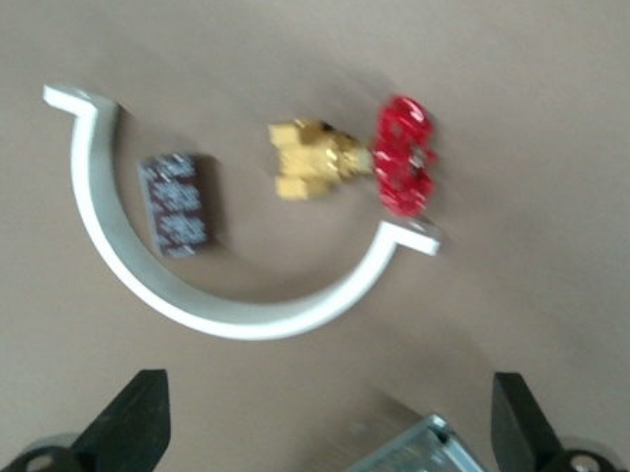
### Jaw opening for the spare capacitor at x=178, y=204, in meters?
It measures about 0.026 meters.

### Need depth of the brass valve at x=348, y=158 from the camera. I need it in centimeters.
The depth is 24.2 centimeters.

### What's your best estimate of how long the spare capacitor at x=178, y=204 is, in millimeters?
Probably 49 millimeters.

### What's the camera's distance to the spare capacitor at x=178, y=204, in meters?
Maybe 0.258 meters.

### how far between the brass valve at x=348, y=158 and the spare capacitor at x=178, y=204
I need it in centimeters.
Straight line: 8.4 centimeters.

